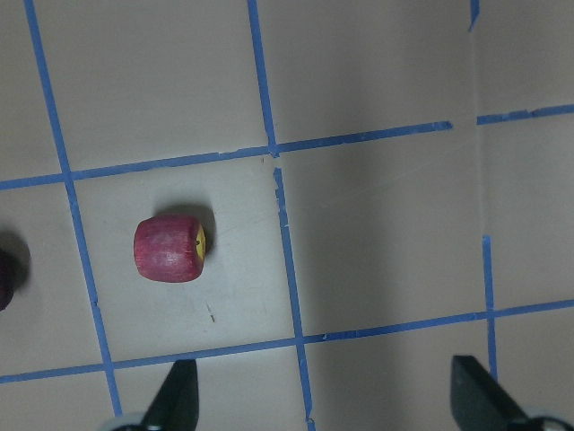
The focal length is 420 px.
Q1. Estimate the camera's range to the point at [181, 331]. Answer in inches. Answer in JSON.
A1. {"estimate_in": 20.3}

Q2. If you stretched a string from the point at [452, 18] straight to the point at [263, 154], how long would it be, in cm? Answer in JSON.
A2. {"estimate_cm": 25.7}

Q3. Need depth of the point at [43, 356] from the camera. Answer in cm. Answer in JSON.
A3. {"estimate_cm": 51.5}

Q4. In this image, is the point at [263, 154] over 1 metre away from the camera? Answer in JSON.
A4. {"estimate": false}

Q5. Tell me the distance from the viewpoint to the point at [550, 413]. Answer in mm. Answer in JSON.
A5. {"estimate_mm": 546}

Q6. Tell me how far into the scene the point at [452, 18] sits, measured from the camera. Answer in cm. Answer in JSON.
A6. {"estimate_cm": 45.8}

